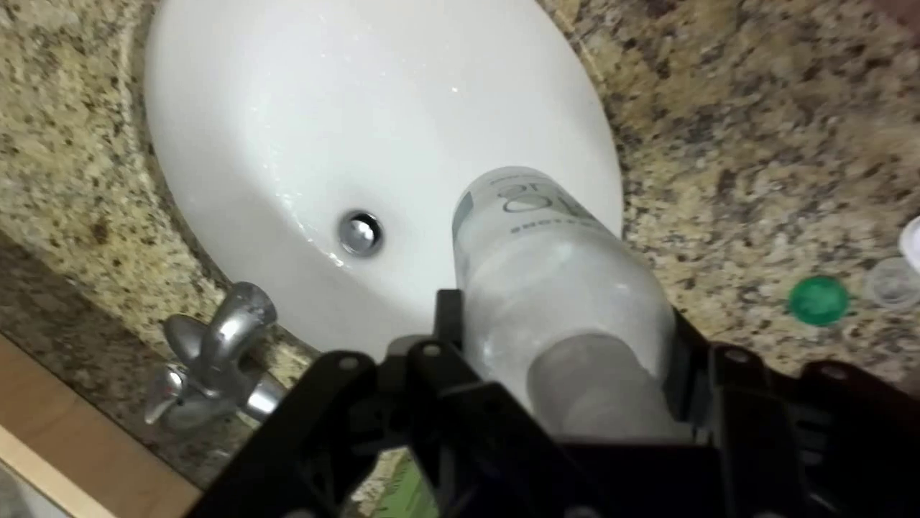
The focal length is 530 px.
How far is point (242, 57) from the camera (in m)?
0.41
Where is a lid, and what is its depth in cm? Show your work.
Pixel: (819, 299)
Opposite edges: (818, 275), (818, 326)
Size in pixels = 326 - 275 = 51 px
Actual size ≈ 3.5 cm
Depth = focal length * actual size / size in pixels = 530 * 3.5 / 51 = 36.4 cm
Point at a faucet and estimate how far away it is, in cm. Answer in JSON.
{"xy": [216, 352], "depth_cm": 39.7}
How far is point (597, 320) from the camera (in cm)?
13.1
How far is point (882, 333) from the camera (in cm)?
34.1
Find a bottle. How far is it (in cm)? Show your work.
Pixel: (553, 273)
Opposite edges: (462, 318), (666, 298)
Size in pixels = sqrt((666 - 462)^2 + (318 - 298)^2) = 205 px
Actual size ≈ 5.5 cm
Depth = focal length * actual size / size in pixels = 530 * 5.5 / 205 = 14.2 cm
